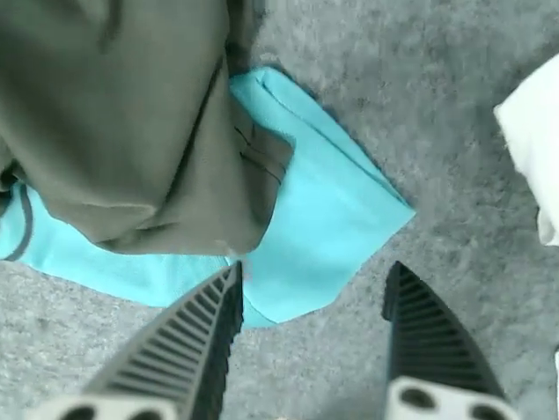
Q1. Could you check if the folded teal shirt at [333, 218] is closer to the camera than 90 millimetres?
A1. no

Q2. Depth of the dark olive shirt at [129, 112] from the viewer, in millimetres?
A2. Somewhere near 143 millimetres.

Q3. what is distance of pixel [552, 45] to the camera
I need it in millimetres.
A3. Close to 188 millimetres.

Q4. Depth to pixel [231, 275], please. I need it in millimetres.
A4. 116 millimetres.

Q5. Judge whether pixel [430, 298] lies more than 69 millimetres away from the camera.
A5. yes

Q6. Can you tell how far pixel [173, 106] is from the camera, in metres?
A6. Roughly 0.15 metres.

